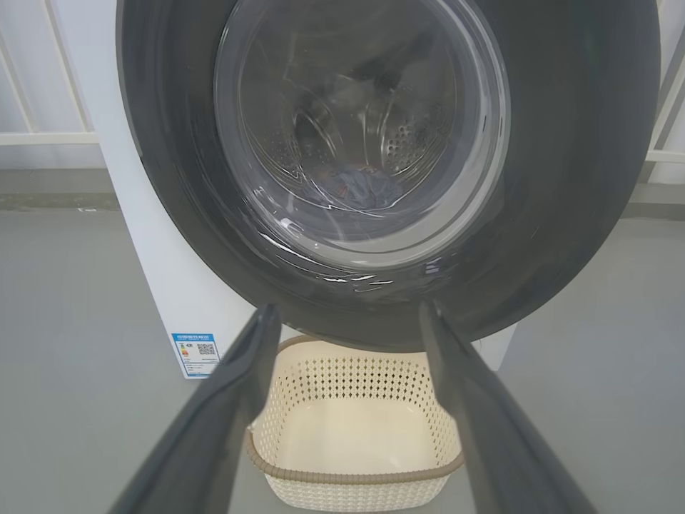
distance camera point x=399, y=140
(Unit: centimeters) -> Point x=399, y=140 sits about 44.1 centimeters away.
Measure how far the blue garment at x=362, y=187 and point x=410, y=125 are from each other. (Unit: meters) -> roughly 0.100 meters
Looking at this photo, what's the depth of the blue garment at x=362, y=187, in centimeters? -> Depth: 46.9 centimeters.
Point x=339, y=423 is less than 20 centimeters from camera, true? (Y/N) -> N
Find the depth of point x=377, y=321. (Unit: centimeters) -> Roughly 40.8 centimeters.
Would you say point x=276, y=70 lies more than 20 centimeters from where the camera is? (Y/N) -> Y
